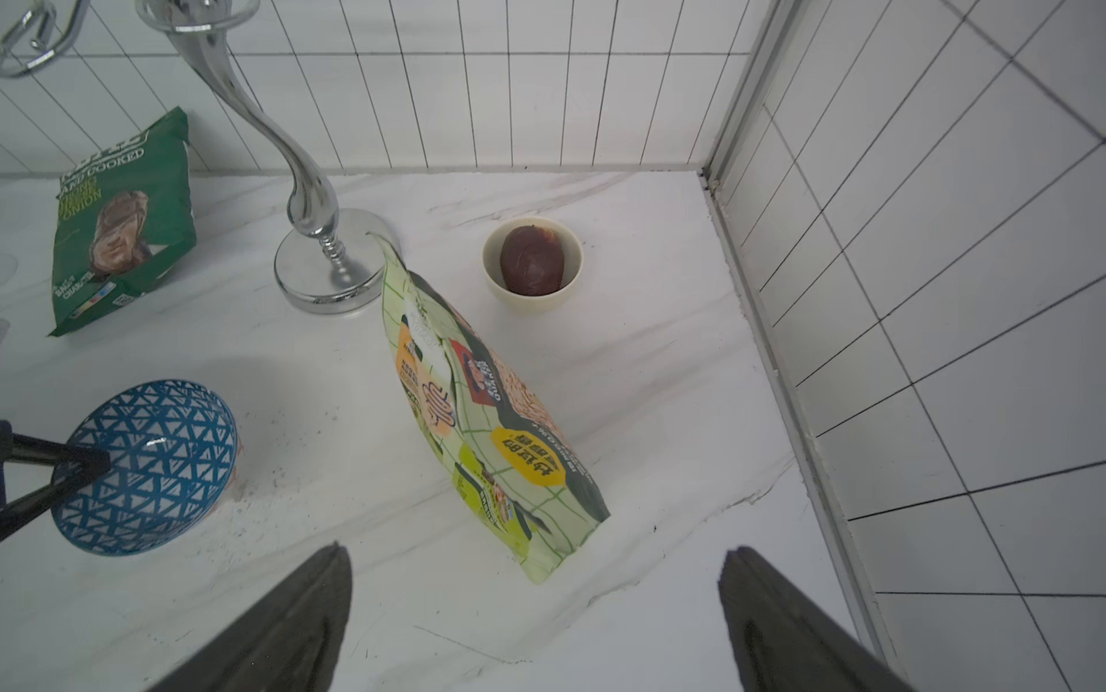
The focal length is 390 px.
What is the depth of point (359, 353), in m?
0.433
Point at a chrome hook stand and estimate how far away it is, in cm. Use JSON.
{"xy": [328, 270], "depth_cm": 46.6}
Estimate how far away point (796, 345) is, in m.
0.464
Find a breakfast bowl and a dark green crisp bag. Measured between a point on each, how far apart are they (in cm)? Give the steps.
Breakfast bowl: at (527, 304), depth ≈ 41.4 cm
Dark green crisp bag: at (124, 236), depth ≈ 42.1 cm
Offset across the image ≈ 44.6 cm
Depth offset = 42.1 - 41.4 = 0.7 cm
Distance = sqrt(offset across the image^2 + depth offset^2) = sqrt(44.6^2 + 0.7^2) = 44.6 cm
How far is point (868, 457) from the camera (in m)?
0.371
